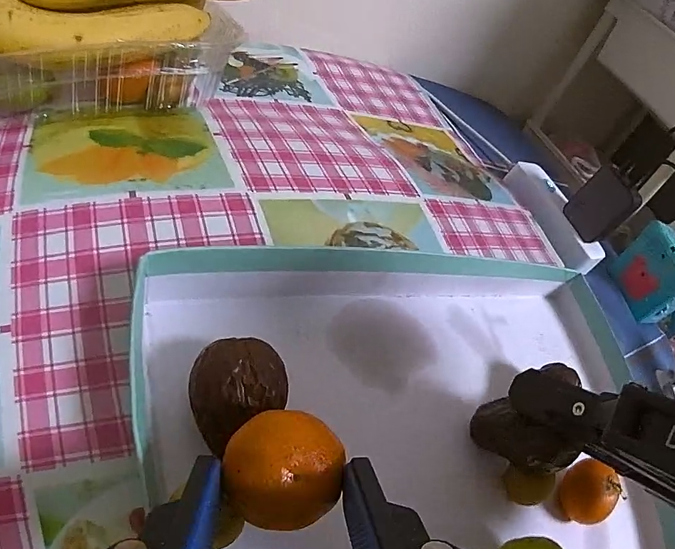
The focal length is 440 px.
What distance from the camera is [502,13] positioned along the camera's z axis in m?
0.469

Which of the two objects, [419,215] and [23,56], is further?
[419,215]

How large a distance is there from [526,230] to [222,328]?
0.269 meters

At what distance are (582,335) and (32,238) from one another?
34.2cm

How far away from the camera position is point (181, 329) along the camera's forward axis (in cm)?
16.8

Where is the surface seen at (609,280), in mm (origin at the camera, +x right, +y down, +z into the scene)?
(279, -6, 386)

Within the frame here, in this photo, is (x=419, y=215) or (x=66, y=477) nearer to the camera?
(x=66, y=477)

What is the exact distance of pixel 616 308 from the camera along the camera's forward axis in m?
0.354

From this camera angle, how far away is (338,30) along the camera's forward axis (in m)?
0.425

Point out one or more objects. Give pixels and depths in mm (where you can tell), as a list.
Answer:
- orange [285,470]: 103 mm
- clear plastic box [100,75]
- dark brown avocado [235,386]: 133 mm

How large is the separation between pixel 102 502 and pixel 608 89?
820mm

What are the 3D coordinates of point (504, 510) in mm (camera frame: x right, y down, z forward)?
(83, 107, 176)

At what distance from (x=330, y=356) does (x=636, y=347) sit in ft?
1.039

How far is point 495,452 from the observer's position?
183 millimetres

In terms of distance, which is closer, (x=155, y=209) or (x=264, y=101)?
(x=155, y=209)

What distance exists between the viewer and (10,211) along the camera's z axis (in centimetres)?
16.7

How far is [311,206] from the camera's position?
24.2cm

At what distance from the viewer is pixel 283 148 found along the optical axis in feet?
0.896
